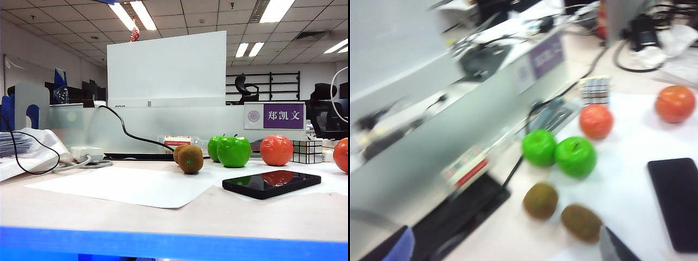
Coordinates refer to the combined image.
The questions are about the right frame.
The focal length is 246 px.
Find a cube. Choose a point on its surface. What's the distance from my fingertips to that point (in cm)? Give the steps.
Where the fingertips would meet: pixel (504, 230), depth ≈ 9.5 cm
Cube: pixel (593, 89), depth ≈ 59.3 cm
Forward = object depth - fingertip depth = 59.3 - 9.5 = 49.8 cm
Right of the fingertips ≈ 16.6 cm
Down from the fingertips ≈ -13.7 cm
Total distance = √(forward² + right² + down²) = √(49.8² + 16.6² + (-13.7)²) = 54.3 cm
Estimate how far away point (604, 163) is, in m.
0.508
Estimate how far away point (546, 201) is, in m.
0.430
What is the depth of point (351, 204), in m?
0.447
